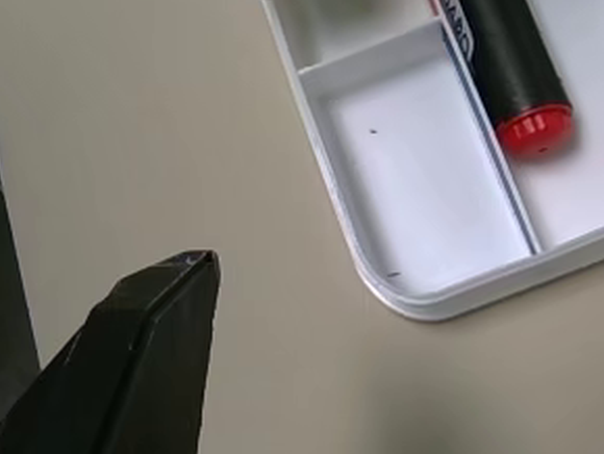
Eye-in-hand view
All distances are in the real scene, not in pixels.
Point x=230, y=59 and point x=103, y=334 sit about 13.2 cm from each other.
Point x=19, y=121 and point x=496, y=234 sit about 13.2 cm from each other.
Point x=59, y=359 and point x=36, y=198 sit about 13.2 cm from each other.
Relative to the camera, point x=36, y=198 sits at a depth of 22.4 cm.
